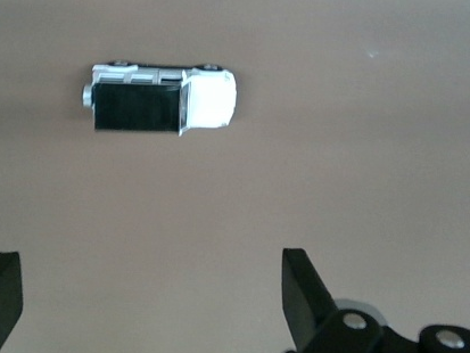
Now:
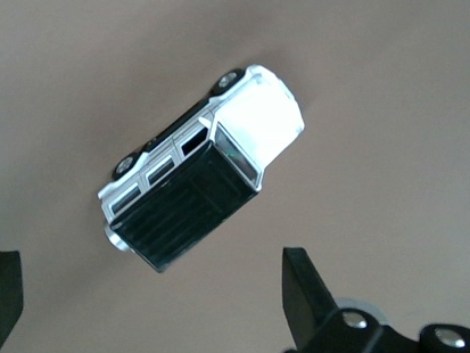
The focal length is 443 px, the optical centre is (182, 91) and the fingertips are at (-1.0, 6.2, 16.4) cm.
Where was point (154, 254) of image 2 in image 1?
[100, 118]
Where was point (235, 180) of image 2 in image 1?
[174, 116]
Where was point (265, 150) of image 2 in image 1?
[198, 118]
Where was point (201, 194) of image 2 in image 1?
[153, 108]
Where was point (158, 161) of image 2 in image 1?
[143, 75]
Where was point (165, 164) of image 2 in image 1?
[146, 79]
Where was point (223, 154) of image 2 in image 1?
[180, 99]
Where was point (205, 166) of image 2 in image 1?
[167, 96]
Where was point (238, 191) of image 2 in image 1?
[170, 123]
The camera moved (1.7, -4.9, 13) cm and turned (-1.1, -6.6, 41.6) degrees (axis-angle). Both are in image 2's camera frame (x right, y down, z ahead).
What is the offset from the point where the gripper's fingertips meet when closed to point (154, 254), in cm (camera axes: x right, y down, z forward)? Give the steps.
In image 1: (100, 118)
Lens distortion: small
Corrected for the turn = (100, 118) rotated by (1.1, 6.6, -41.6) degrees = (183, 139)
Disparity in y = 139 - 254 = -115 px
Pixels from centre = 139 - 91 = 48 px
Depth = (focal length * move down - pixels from centre * move ahead) / disparity = (443 * (-4.9) - 48 * 13) / (-115) = (-2170.7 - 624) / (-115) = -2794.7 / (-115) = 24.3 cm
Right of the camera = (x - centre x) * depth / focal length = (154 - 182) * 24.3 / 443 = -1.5 cm
Down from the camera = (y - centre y) * depth / focal length = (254 - 91) * 24.3 / 443 = 8.9 cm
Offset = (right, down, depth) - fingertips = (-1.5, 8.9, 24.3) - (-1.0, 6.2, 16.4) = (-0.5, 2.7, 7.9) cm
Would the fingertips close on that exact spot? no
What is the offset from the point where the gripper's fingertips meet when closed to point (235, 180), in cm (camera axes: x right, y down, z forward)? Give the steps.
In image 1: (174, 116)
Lens distortion: small
Corrected for the turn = (174, 116) rotated by (1.1, 6.6, -41.6) degrees = (237, 90)
Disparity in y = 90 - 180 = -90 px
Pixels from centre = 90 - 91 = -1 px
Depth = (focal length * move down - pixels from centre * move ahead) / disparity = (443 * (-4.9) - (-1) * 13) / (-90) = (-2170.7 - (-13)) / (-90) = -2157.7 / (-90) = 24.0 cm
Right of the camera = (x - centre x) * depth / focal length = (235 - 182) * 24.0 / 443 = 2.9 cm
Down from the camera = (y - centre y) * depth / focal length = (180 - 91) * 24.0 / 443 = 4.8 cm
Offset = (right, down, depth) - fingertips = (2.9, 4.8, 24.0) - (-1.0, 6.2, 16.4) = (3.9, -1.4, 7.6) cm
Would the fingertips close on that exact spot? no
